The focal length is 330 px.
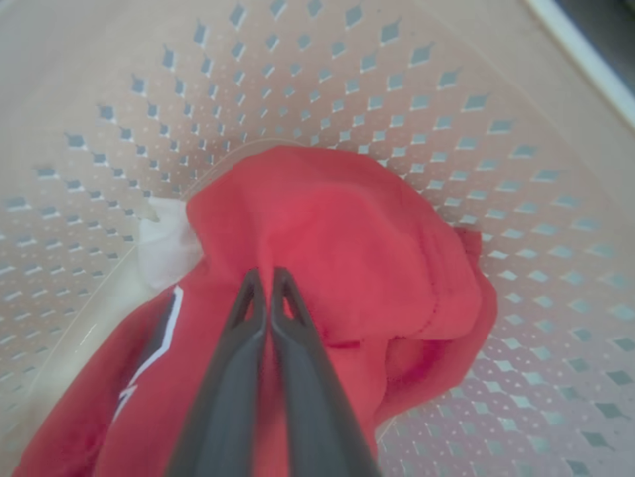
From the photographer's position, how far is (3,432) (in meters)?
0.15

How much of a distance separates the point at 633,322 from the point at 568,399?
0.138 feet

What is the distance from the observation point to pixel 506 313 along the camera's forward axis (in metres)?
0.16

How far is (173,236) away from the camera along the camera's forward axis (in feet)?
0.59

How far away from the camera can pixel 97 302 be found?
0.17 m

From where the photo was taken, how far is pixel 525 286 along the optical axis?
0.480 feet

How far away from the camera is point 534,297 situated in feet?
0.48

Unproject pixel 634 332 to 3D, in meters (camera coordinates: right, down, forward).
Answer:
(0.114, 0.034, 0.126)

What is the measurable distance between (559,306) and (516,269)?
0.070 ft

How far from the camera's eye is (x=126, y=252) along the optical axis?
0.539 ft

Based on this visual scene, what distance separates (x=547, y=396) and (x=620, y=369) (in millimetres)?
31

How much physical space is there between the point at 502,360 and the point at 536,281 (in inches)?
1.80

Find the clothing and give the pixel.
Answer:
[355,224]

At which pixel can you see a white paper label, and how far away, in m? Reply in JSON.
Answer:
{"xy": [169, 245], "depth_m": 0.180}

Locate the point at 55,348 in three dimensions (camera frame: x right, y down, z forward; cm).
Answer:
(-14.6, 6.2, 16.2)

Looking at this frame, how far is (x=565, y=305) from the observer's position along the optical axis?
0.14 m
